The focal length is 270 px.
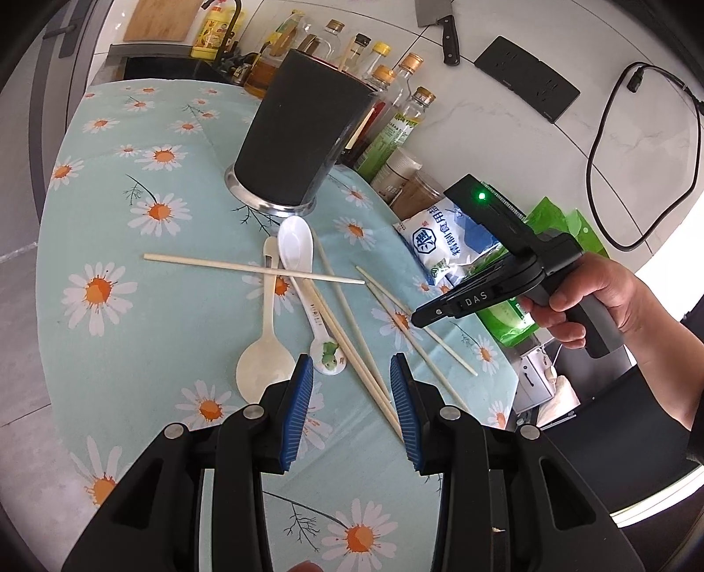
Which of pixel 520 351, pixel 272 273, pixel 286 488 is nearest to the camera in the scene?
pixel 286 488

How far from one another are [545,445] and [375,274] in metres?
0.267

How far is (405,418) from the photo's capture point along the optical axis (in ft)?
0.296

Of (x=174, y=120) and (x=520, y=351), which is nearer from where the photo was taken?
(x=174, y=120)

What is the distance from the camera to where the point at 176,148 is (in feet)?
0.826

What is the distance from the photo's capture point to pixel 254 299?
0.205 metres

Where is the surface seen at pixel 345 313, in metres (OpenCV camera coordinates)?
(-0.008, 0.017, 0.250)

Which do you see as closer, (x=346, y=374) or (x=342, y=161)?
(x=346, y=374)

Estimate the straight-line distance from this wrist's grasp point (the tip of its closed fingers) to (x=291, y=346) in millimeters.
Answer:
82

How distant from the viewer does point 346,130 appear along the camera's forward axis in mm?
232

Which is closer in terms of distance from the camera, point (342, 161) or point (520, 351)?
point (520, 351)

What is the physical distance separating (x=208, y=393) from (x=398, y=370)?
0.119 metres

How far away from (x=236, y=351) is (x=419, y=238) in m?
0.296

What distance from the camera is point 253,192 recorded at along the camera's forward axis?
0.262 metres

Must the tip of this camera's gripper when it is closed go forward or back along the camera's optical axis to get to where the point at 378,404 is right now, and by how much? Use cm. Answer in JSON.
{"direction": "forward", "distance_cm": 7.4}

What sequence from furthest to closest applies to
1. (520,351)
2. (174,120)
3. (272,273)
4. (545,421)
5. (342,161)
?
1. (545,421)
2. (342,161)
3. (520,351)
4. (174,120)
5. (272,273)

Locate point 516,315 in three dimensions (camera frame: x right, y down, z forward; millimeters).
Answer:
(251, 32, 366)

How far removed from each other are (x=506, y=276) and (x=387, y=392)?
0.437 ft

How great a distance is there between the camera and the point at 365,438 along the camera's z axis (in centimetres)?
18.3

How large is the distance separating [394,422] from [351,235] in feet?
0.732

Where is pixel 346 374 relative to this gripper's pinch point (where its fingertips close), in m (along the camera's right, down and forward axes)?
(-0.005, 0.029, 0.079)

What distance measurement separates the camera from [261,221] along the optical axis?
26.1 centimetres

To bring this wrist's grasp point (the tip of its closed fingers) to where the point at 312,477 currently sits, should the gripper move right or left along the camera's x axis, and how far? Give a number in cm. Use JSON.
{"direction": "left", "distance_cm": 2.7}

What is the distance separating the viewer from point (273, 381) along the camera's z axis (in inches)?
6.56

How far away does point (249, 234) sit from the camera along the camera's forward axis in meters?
0.241

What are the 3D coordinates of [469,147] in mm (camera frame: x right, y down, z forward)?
(196, -250, 384)

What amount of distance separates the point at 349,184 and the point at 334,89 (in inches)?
9.53
